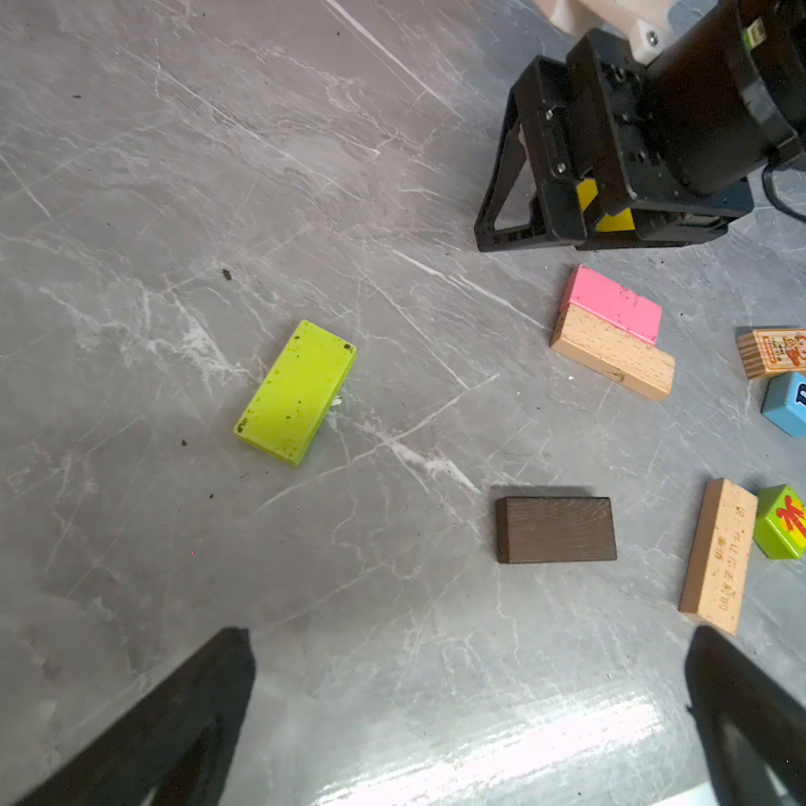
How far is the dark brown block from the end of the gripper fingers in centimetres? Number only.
13.9

